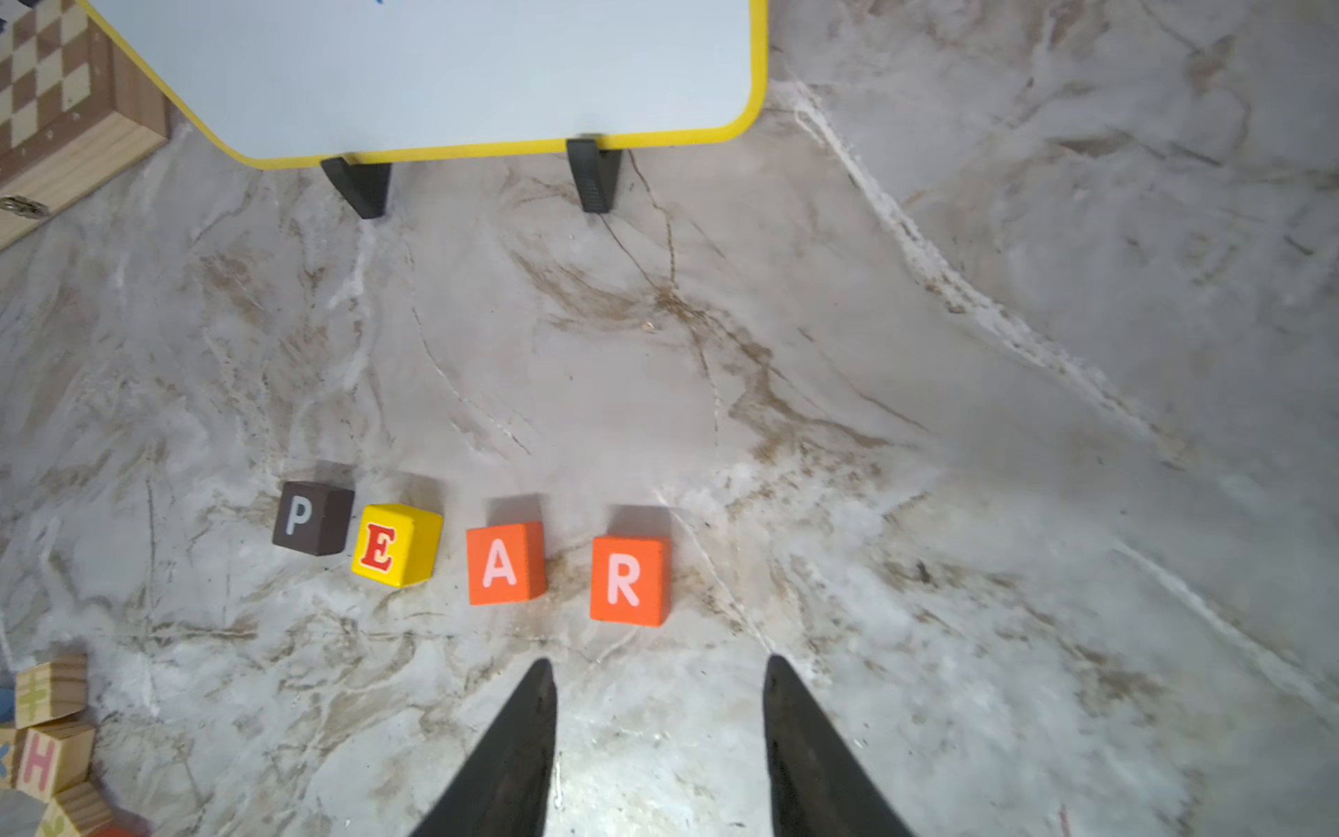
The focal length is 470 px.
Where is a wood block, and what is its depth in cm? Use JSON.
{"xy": [504, 550], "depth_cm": 19.7}
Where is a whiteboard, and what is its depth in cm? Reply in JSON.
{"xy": [304, 82], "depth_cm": 21.5}
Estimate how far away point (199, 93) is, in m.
0.234
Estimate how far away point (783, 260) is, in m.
0.197
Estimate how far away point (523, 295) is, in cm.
22.8
